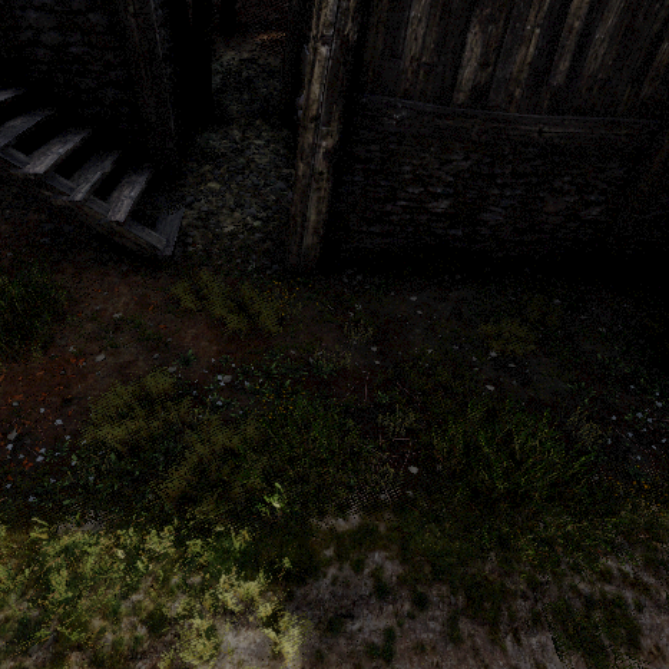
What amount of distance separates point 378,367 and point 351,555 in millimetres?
2406

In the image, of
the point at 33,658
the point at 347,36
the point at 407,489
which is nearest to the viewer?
the point at 33,658

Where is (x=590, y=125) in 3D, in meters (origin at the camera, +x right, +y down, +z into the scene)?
(3.57, -2.92, 6.16)

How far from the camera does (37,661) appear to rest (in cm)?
328

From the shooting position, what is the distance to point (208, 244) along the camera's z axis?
738cm

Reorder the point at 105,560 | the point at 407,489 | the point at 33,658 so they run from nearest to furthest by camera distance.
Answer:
the point at 33,658
the point at 105,560
the point at 407,489

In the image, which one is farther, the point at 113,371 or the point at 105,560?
the point at 113,371

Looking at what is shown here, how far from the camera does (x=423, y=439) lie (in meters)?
4.93

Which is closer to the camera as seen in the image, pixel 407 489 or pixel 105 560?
pixel 105 560

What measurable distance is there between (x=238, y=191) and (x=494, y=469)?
21.3 feet

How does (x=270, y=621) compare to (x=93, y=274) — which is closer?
(x=270, y=621)

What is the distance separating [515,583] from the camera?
3.85 m

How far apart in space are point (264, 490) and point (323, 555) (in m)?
0.76

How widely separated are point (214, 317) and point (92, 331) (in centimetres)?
151

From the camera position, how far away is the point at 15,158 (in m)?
6.04

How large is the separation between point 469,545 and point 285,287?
424 cm

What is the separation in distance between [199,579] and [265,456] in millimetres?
1161

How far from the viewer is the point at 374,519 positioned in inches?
168

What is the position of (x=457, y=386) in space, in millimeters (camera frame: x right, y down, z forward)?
(1503, 613, 5589)

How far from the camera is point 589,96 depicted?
5989mm

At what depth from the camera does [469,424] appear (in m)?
4.99

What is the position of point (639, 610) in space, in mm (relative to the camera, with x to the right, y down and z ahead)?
(2443, 2200, 3740)

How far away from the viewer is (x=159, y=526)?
4127 millimetres
